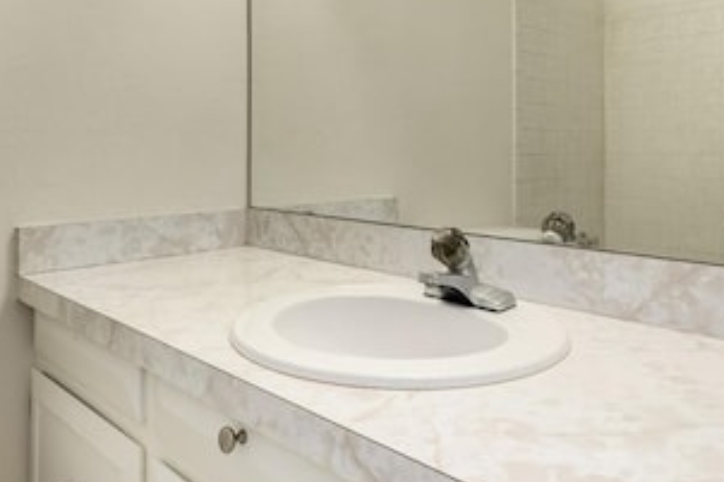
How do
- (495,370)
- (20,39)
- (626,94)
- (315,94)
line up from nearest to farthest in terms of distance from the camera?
(495,370), (626,94), (20,39), (315,94)

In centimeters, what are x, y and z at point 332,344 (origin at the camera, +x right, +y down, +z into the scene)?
(-6, 17, 119)

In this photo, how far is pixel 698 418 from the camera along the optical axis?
27.6 inches

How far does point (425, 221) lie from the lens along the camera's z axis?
4.56 ft

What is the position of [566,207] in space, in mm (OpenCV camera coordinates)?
(353, -66, 1144)

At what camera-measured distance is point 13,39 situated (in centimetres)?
124

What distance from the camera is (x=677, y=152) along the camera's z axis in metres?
1.02

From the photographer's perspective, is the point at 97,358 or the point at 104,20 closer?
the point at 97,358

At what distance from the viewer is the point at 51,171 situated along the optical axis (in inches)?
52.7

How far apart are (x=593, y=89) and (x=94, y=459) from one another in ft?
3.45

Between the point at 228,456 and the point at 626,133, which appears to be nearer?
the point at 228,456

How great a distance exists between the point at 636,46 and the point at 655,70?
0.05m

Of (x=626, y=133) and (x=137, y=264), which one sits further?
(x=137, y=264)

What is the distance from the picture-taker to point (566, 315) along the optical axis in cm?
109

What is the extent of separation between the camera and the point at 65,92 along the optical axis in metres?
1.33

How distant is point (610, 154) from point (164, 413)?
81cm

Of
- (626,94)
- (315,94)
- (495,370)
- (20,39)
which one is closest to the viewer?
(495,370)

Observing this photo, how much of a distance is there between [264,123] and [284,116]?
0.06m

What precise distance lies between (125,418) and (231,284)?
0.32 meters

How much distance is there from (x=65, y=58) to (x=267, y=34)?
1.69ft

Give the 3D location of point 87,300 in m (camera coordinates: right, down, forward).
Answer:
(-0.48, 0.10, 1.14)

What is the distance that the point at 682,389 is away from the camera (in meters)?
0.77

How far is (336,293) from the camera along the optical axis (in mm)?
1203
